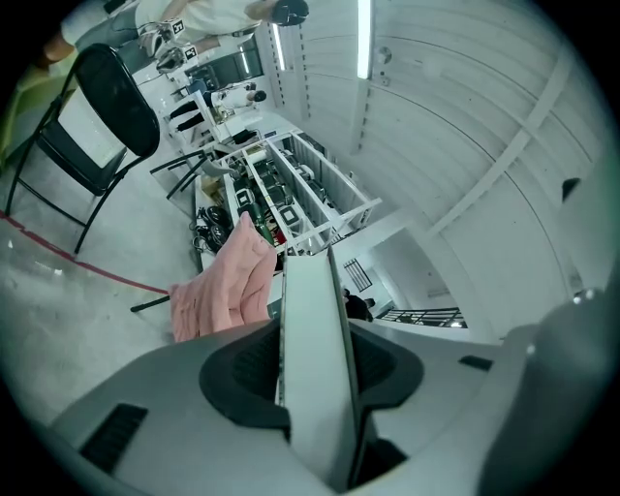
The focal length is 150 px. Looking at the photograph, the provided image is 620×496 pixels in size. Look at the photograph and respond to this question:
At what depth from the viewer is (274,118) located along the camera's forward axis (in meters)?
4.091

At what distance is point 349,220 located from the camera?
1.452 metres

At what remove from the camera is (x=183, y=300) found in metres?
0.531

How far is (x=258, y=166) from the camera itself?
202.1 centimetres

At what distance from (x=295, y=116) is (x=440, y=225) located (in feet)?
14.559

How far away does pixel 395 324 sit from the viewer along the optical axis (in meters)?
4.507

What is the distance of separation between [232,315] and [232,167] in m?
2.290

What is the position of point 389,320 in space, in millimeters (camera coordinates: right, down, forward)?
(3429, 3077, 5363)

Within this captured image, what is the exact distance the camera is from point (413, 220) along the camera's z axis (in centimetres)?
184.2

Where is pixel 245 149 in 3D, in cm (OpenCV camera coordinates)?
(-105.4, -163.6, 205.1)

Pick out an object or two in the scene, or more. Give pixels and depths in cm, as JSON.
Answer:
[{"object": "chair", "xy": [227, 286], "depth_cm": 52.6}, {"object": "book", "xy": [312, 320], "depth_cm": 8.2}]

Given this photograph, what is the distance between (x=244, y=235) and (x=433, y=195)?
227.5 centimetres

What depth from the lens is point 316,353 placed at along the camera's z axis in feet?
0.223

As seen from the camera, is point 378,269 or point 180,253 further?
point 378,269

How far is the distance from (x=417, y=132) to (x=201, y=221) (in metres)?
2.877

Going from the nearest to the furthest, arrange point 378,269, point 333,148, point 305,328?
1. point 305,328
2. point 333,148
3. point 378,269

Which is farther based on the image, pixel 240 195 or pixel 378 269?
pixel 378 269

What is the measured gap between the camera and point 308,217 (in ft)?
6.854
